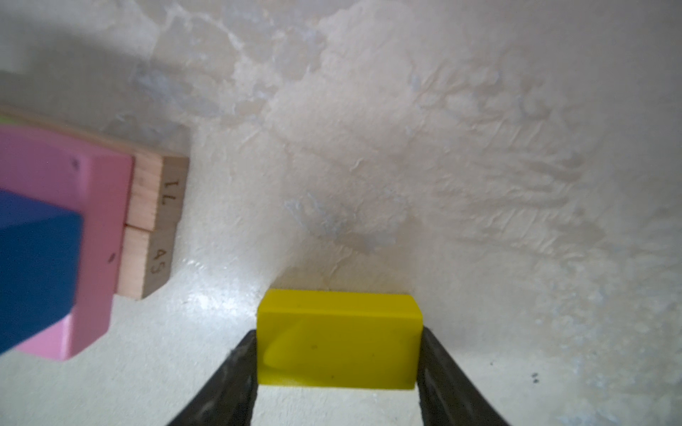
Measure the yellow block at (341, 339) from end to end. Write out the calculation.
True size: about 5.9 cm
Endpoints: (256, 336), (419, 343)
Size in pixels = sqrt((419 - 256)^2 + (343 - 336)^2) = 163 px
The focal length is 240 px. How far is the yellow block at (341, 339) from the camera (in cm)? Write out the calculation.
Depth = focal length * true size / size in pixels = 240 * 5.9 / 163 = 8.7 cm
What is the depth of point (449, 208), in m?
0.10
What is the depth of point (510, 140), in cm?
9.1
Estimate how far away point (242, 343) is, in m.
0.08
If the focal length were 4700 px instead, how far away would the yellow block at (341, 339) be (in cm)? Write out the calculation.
Depth = focal length * true size / size in pixels = 4700 * 5.9 / 163 = 170.1 cm
